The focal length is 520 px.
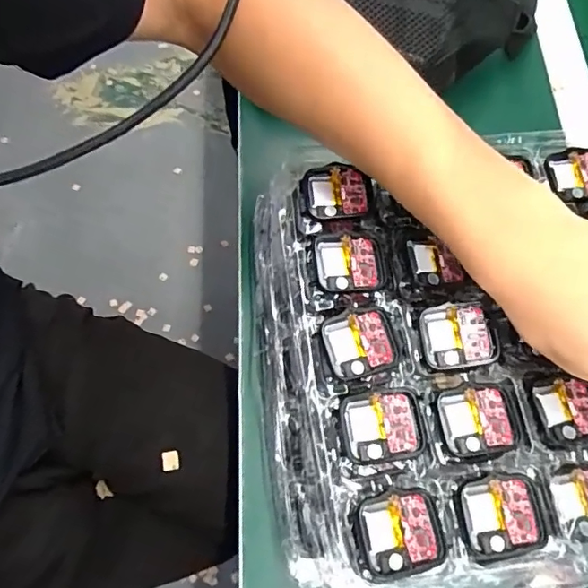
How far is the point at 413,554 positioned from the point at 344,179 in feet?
0.714

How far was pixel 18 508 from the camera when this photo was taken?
0.443m

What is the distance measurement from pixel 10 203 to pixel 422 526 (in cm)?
122.2

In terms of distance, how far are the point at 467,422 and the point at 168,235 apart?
102.7 cm

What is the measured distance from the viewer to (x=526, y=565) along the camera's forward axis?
0.261 meters

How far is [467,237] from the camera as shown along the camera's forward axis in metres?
0.261

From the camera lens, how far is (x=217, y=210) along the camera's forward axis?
1.229m

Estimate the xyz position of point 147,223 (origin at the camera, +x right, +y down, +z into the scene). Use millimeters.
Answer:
(-346, -166, 1225)

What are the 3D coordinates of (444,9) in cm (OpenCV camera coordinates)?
(12.3, -23.3, 42.6)

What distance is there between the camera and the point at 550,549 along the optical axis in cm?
26.6

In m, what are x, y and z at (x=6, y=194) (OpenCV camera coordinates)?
(-0.674, -0.235, 1.219)

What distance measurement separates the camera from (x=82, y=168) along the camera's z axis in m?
1.241

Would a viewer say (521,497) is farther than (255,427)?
No

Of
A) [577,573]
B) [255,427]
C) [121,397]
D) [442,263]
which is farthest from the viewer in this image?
[121,397]

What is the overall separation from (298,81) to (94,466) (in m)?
0.393

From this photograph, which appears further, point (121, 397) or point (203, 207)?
point (203, 207)

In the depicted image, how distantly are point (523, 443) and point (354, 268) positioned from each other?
135mm

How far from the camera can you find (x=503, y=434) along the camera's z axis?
0.285 metres

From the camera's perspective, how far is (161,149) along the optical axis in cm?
126.8

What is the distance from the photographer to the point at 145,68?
1.350 meters

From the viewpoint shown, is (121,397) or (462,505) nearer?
(462,505)

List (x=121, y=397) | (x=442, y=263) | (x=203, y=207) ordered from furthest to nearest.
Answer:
(x=203, y=207) > (x=121, y=397) > (x=442, y=263)

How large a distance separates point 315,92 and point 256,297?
0.159 meters
